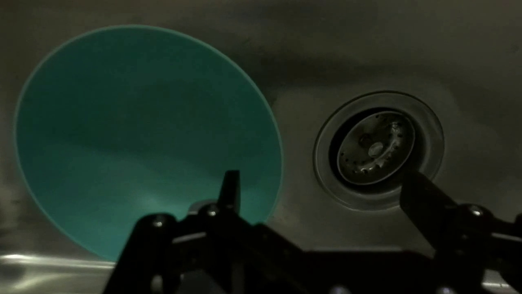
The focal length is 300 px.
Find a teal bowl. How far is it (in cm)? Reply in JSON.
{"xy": [142, 123], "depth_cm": 24.7}
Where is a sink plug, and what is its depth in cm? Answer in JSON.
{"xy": [375, 149], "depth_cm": 28.1}
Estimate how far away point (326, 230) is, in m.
0.302
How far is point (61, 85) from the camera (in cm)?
19.7
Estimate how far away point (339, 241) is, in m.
0.308
